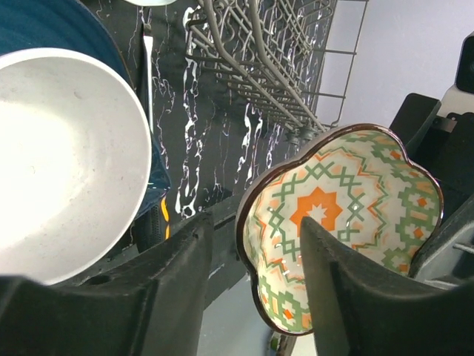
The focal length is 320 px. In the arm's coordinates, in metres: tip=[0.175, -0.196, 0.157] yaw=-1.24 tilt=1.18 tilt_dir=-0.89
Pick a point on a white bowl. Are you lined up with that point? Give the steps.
White bowl: at (50, 133)
Spot straight below the gripper: (255, 219)
Offset right in the picture ~ -0.001 m
Offset up in the picture ~ 0.022 m
Picture right, in the arm's axes = (cos(yaw), sin(yaw)) = (cos(-1.24), sin(-1.24)) = (0.325, -0.946)
Picture up, in the arm's axes = (-sin(yaw), cos(yaw)) = (0.946, 0.325)
Move = offset right * picture right + offset up * picture up = -0.001 * (0.325, -0.946) + 0.022 * (0.946, 0.325) = (0.020, 0.008) m
New position = tip + move = (0.175, -0.196) + (0.020, 0.008) = (0.195, -0.188) m
Length of the move = sqrt(0.020**2 + 0.008**2) = 0.022 m
Lined up (within 0.02 m)? 0.022 >= 0.02, so no
